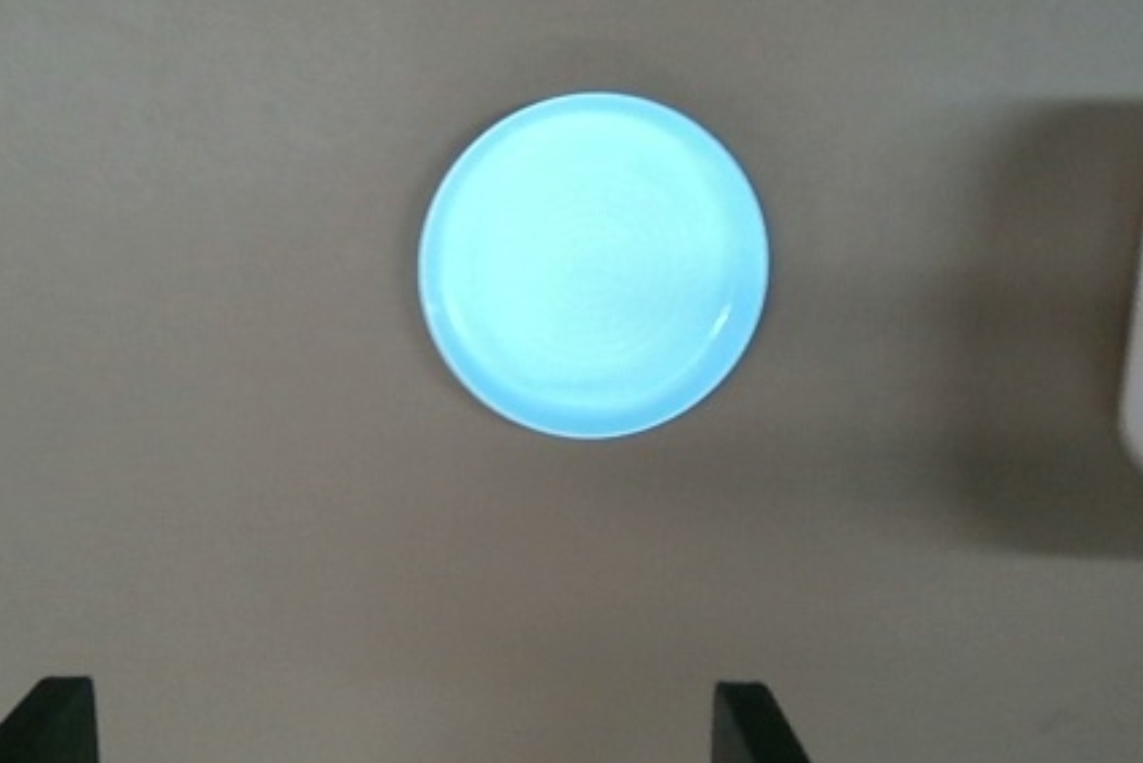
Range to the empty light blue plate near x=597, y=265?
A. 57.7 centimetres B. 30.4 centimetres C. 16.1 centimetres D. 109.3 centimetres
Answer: A
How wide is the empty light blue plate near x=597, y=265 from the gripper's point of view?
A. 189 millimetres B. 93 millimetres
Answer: A
